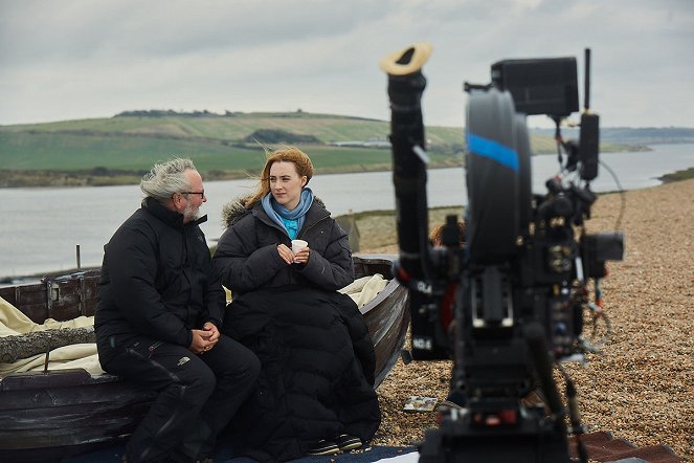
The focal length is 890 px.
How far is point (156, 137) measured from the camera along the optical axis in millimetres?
71562

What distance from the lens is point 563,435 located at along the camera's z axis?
295 cm

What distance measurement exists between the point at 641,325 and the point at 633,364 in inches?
67.4

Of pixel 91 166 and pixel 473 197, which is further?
pixel 91 166

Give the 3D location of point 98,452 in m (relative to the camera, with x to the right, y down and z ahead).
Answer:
(-1.40, 1.24, 5.00)

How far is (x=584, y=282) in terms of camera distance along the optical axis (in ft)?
10.1

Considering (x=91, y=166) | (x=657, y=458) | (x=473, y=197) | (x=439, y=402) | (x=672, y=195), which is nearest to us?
(x=473, y=197)

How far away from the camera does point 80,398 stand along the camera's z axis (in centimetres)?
454

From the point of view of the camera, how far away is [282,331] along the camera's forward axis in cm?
502

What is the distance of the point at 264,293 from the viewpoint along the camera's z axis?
505 cm

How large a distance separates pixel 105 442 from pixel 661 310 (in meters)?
6.59

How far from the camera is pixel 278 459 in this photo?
4840 millimetres

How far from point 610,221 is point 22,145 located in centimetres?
6140

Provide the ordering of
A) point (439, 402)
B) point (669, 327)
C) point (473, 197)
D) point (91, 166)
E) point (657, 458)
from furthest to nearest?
point (91, 166), point (669, 327), point (439, 402), point (657, 458), point (473, 197)

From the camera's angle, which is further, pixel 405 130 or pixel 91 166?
pixel 91 166

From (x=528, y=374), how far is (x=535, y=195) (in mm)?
623

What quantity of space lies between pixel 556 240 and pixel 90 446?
2.87m

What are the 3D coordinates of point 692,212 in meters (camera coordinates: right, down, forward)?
(8.36, -0.47, 21.44)

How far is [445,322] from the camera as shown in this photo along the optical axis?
10.6ft

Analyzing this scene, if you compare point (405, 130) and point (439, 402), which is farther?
point (439, 402)

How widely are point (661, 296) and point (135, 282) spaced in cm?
750

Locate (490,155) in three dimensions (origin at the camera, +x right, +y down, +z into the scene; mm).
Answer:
(444, -235, 2740)

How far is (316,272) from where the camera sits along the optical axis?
4.97 meters
